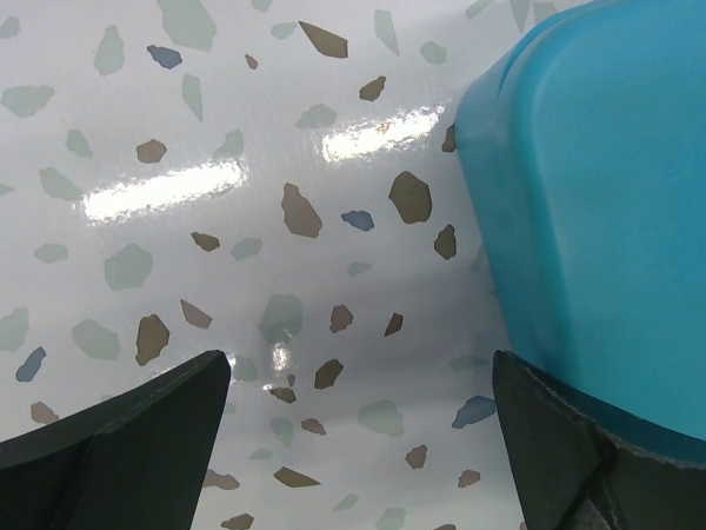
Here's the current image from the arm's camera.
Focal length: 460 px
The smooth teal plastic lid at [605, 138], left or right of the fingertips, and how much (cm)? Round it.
right: 6 cm
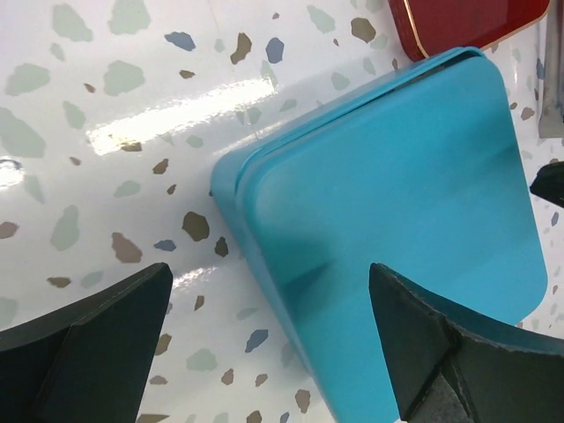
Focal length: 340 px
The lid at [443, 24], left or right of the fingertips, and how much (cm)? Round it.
right: 13 cm
